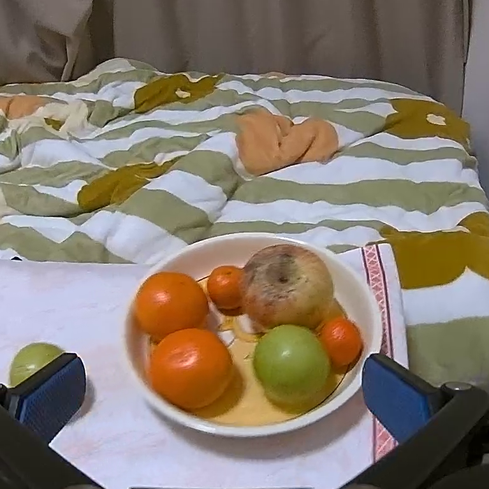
1. In a horizontally flipped copy of this image, which side of the small orange at (190,365) would the green apple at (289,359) be on, right or left?
A: right
B: left
B
2. Sweeping your gaze from the left side of the picture, which of the small orange at (190,365) or the green apple would you notice later?
A: the small orange
B: the green apple
B
